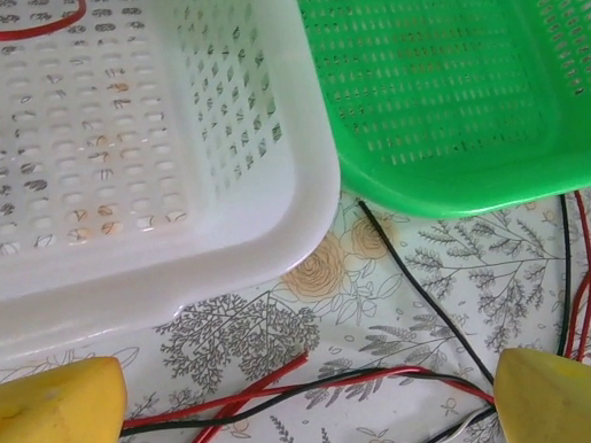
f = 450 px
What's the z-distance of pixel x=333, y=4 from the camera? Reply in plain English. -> Depth: 29.4 cm.
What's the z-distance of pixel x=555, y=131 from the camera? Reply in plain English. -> Depth: 31.4 cm.
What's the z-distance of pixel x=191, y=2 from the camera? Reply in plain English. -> Depth: 22.3 cm.
